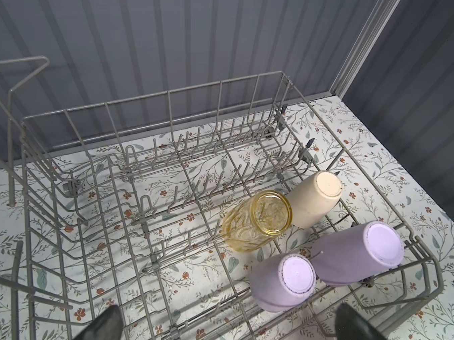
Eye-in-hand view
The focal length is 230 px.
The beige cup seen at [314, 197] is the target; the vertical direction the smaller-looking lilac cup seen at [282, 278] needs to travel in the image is up.
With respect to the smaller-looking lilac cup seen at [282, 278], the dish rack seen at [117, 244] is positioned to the left in the frame.
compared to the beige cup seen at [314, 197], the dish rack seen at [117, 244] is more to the left in this shot.
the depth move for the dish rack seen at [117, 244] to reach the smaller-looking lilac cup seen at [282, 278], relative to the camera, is closer
